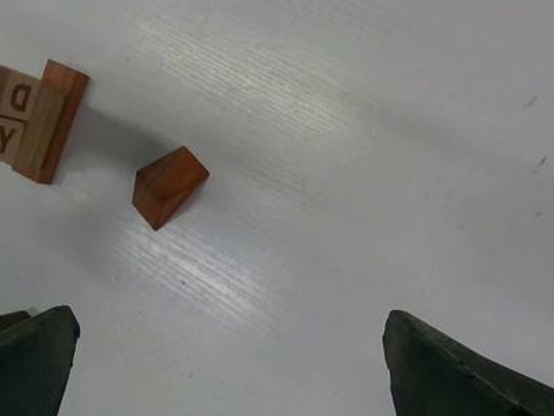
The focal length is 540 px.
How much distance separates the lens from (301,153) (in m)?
0.365

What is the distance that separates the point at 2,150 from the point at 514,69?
0.329 m

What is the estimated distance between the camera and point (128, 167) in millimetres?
399

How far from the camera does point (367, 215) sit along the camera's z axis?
353 mm

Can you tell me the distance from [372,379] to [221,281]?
122 mm

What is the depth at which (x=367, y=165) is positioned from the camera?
353mm

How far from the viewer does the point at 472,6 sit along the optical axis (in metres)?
0.339

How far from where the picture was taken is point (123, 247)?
399mm

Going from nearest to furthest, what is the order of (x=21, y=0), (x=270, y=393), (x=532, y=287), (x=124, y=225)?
(x=532, y=287)
(x=270, y=393)
(x=124, y=225)
(x=21, y=0)

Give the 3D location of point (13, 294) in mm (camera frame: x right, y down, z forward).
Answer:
(-216, 70, 425)

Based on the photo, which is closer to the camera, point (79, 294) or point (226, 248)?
point (226, 248)

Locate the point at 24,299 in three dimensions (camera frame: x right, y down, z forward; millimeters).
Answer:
(-205, 74, 423)

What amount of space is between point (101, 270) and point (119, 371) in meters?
0.078

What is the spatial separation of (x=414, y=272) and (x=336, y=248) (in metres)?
0.051

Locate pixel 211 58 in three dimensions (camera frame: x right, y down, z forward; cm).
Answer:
(-4.6, -10.3, 38.3)

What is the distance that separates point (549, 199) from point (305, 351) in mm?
177

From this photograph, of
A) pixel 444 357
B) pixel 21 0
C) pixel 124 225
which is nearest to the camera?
pixel 444 357

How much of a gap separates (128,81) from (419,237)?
23.4 centimetres

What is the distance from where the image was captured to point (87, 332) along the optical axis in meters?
0.406

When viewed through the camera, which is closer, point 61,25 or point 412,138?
point 412,138

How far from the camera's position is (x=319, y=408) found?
0.358 meters

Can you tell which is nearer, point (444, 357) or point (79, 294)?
point (444, 357)

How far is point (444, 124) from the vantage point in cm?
34.2
